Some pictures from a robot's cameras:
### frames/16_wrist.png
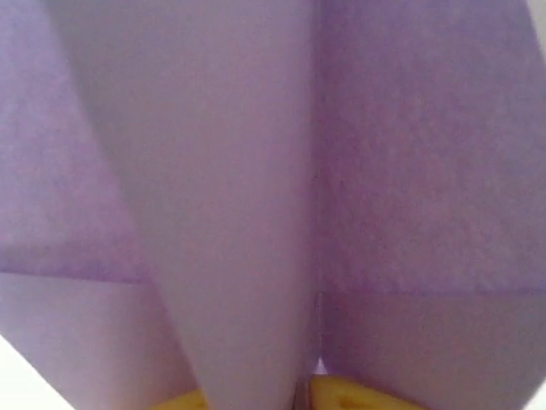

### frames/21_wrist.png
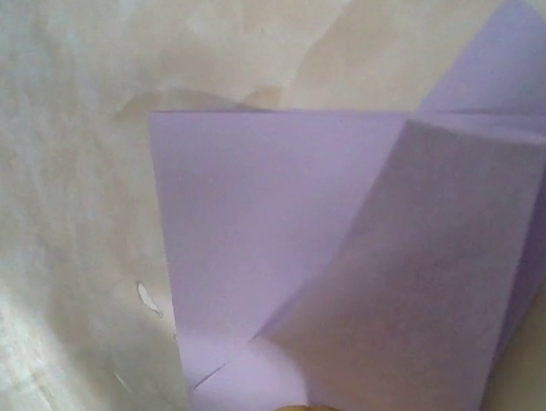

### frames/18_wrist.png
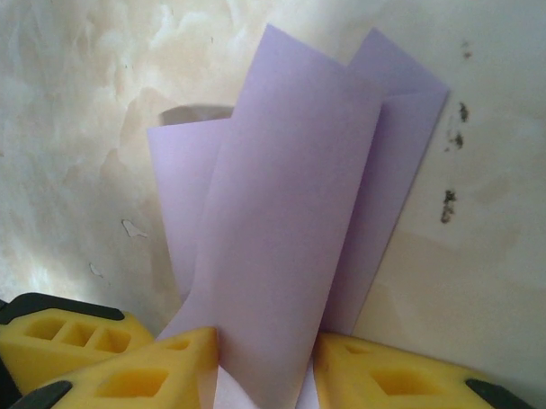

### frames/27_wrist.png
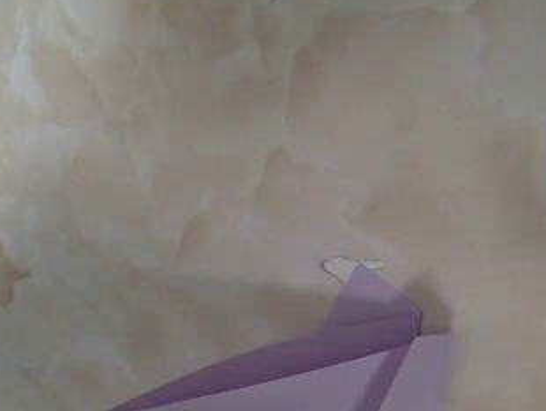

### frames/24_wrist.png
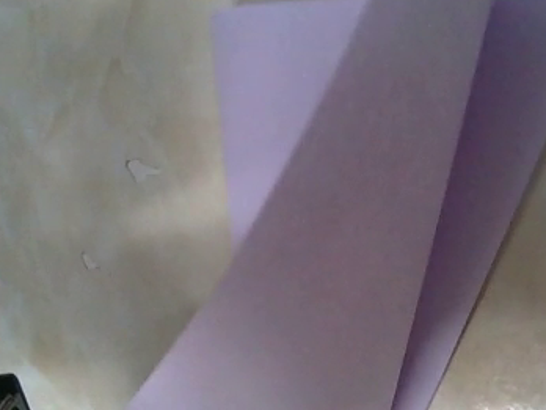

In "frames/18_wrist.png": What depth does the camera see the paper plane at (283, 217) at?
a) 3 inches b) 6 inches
a
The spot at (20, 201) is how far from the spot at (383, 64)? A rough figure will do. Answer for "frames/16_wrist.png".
3 inches.
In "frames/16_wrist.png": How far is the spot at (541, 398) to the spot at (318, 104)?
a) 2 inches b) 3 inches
b
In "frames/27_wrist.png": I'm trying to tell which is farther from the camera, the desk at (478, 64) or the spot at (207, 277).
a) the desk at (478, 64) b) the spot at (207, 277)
b
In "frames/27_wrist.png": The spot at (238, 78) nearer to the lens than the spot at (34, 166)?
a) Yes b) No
a
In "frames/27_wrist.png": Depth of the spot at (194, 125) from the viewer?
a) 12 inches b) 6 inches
b
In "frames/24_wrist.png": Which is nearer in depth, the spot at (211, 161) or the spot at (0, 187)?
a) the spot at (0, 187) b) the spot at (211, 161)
b
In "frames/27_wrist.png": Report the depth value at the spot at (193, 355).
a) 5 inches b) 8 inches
b
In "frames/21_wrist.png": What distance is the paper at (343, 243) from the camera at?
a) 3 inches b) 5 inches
a
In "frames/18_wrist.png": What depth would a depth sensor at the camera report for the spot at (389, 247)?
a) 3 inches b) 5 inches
a
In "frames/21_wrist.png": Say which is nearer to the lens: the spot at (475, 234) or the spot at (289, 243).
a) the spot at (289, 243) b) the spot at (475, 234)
b
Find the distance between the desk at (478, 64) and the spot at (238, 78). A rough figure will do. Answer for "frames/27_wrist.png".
2 inches.
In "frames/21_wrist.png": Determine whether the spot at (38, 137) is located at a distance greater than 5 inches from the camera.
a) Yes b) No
a
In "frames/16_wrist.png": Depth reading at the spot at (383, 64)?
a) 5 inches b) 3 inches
b
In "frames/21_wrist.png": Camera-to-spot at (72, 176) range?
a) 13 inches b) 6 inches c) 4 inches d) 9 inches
b
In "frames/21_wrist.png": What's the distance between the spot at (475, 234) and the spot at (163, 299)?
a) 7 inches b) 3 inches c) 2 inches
b
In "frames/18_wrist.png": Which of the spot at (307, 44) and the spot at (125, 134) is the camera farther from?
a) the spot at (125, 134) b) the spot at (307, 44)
a
